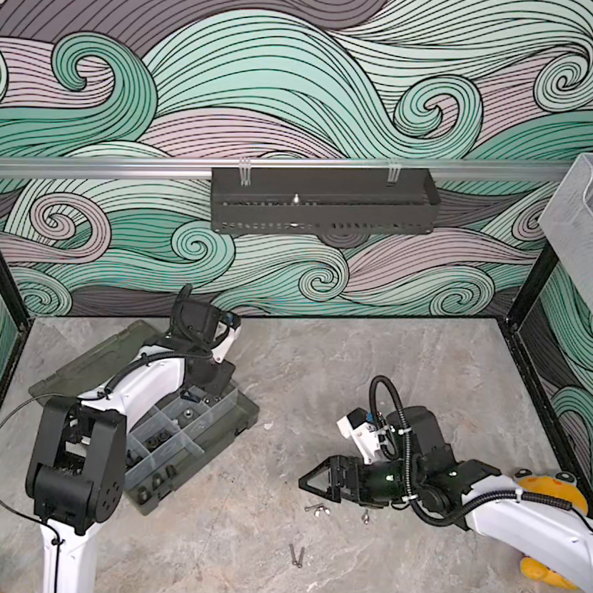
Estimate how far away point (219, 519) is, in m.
0.921
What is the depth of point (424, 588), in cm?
84.6
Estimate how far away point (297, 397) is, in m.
1.097
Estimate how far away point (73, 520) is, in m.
0.567
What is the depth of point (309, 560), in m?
0.873
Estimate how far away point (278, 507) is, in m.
0.935
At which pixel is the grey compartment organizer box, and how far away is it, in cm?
(188, 430), 97.8 cm
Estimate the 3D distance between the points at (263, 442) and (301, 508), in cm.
15.1
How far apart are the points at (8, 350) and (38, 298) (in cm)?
14.0
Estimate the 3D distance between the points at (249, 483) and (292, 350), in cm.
34.7
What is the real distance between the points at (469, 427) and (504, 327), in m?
0.330
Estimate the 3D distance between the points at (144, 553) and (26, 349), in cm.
56.5
